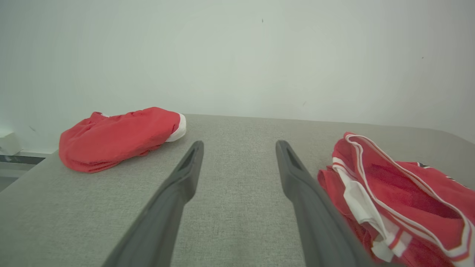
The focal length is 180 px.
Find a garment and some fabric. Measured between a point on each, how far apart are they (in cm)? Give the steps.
Garment: pixel (405, 206), depth ≈ 19.1 cm
Fabric: pixel (106, 139), depth ≈ 27.5 cm
Gap in the image plane ≈ 39.7 cm
Depth gap = 27.5 - 19.1 = 8.4 cm
Distance = √(gap in the image plane² + depth gap²) = √(39.7² + 8.4²) = 40.6 cm
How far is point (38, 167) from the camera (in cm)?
28.1
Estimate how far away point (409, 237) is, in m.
0.159
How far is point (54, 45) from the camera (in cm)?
54.3
